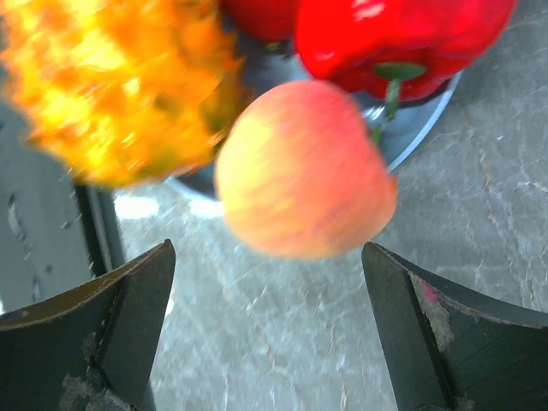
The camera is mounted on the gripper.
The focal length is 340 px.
how far pixel (232,110) from the blue plate at (424,120)
I need it in cm.
9.0 centimeters
Given pixel (232,110) and the blue plate at (424,120), return the one farther from the camera.
the blue plate at (424,120)
Which object, pixel (449,134) or pixel (185,340), has more distance to the camera?
pixel (185,340)
Looking at this photo, is pixel (517,249) or pixel (213,129) farther from where the picture was taken?
pixel (517,249)
